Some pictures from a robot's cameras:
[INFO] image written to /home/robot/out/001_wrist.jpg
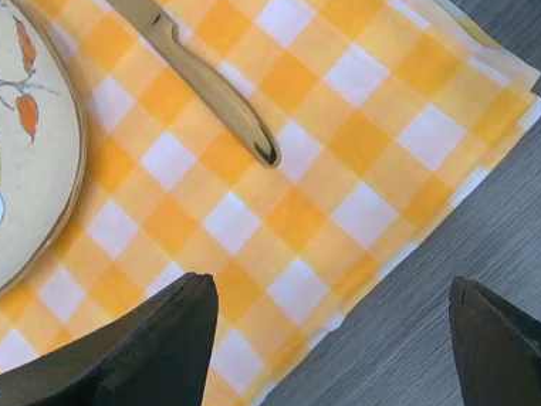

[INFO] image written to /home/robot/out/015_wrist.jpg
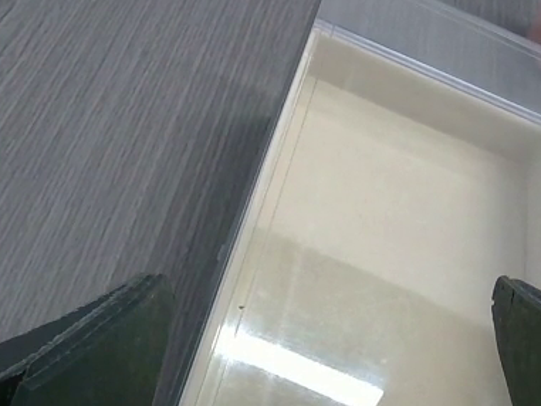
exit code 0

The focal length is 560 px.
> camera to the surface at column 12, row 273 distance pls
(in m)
0.232 meters
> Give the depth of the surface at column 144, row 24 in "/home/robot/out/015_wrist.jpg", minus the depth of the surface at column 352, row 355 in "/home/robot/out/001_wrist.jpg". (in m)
0.041 meters
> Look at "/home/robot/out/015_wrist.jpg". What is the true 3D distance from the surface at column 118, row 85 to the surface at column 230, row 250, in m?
0.115 meters
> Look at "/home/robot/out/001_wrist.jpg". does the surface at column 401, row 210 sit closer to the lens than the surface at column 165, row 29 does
yes
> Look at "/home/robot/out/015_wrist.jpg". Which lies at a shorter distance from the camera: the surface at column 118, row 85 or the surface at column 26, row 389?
the surface at column 26, row 389
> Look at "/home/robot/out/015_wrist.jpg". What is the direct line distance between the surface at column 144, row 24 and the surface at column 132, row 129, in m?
0.072 meters
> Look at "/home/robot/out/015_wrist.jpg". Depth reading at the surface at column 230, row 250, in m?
0.231 meters
